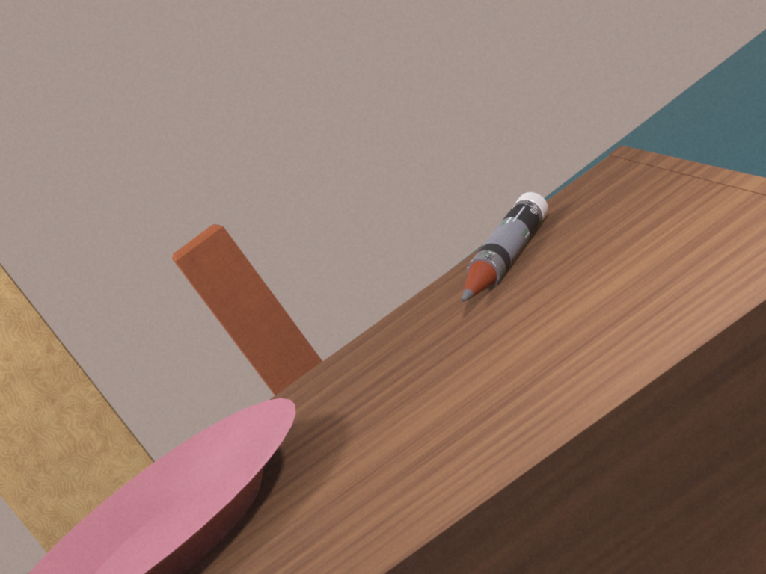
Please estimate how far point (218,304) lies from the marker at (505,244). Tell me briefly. Best guess: 37.3 in.
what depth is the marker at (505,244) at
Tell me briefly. Somewhere near 24.3 in.
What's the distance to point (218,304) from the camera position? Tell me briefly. It's roughly 60.5 in from the lens.
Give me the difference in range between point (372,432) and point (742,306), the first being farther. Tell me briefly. I'd say 4.6 in.
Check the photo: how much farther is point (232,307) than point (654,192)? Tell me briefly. Around 37.7 in, I think.
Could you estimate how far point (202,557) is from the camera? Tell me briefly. 21.1 in, roughly.
